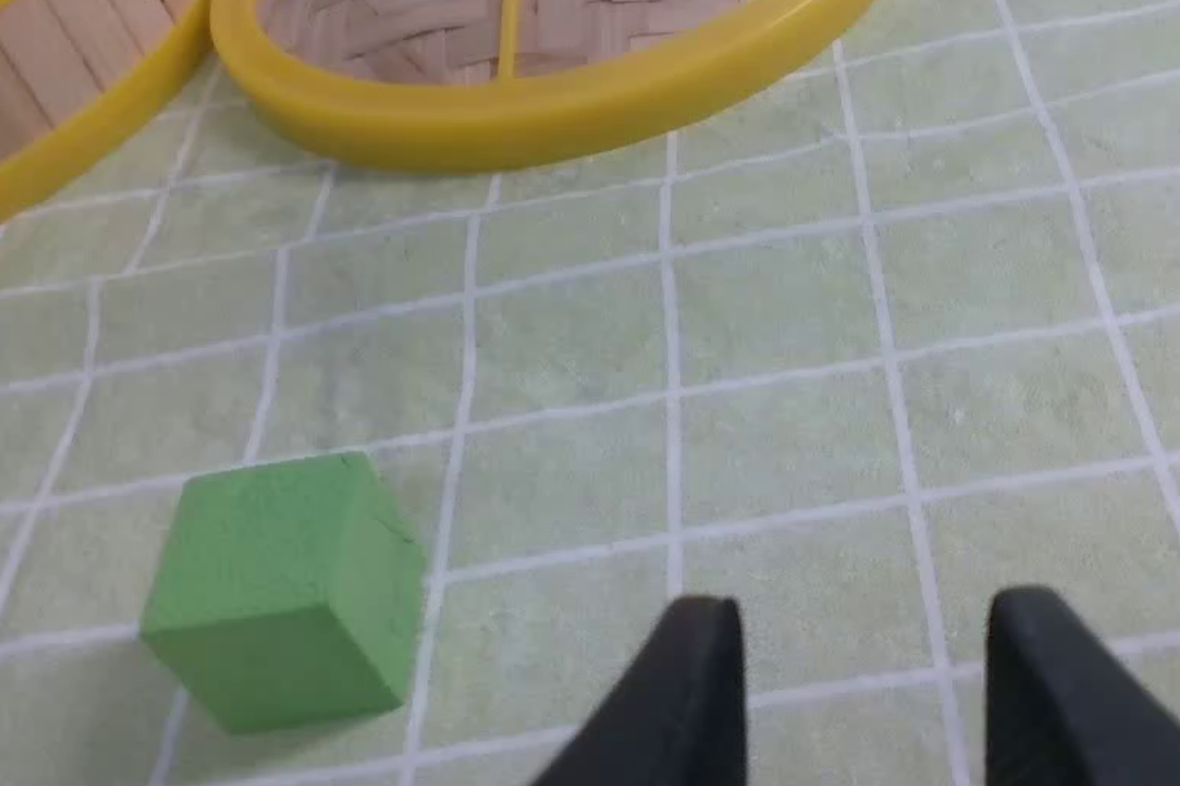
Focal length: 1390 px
### Along the viewing direction, how far away is the green cube?
219 millimeters

### Not the length, the width: how wide is the green cube?
48 millimeters

